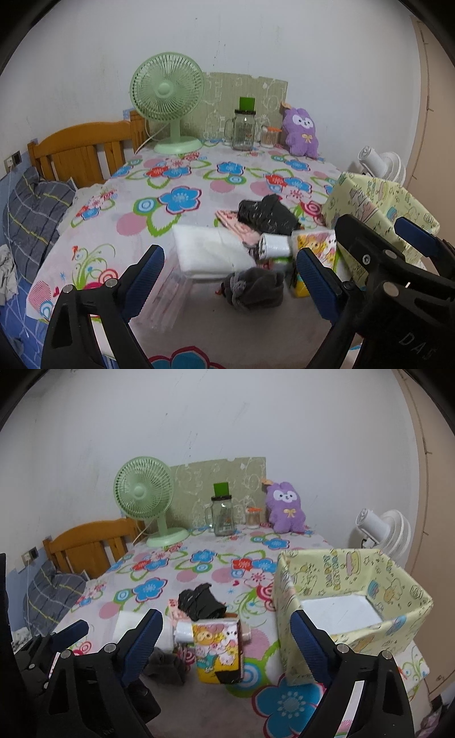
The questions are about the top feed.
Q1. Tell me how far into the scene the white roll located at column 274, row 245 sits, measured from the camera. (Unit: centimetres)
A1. 18.6

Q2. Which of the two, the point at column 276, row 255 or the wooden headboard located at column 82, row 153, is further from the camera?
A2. wooden headboard located at column 82, row 153

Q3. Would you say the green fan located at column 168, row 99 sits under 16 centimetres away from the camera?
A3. No.

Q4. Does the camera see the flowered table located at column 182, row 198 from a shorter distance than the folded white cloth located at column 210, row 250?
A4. No.

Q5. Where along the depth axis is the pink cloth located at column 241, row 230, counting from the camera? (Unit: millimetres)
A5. 237

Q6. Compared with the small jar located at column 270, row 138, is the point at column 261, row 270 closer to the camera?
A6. Yes.

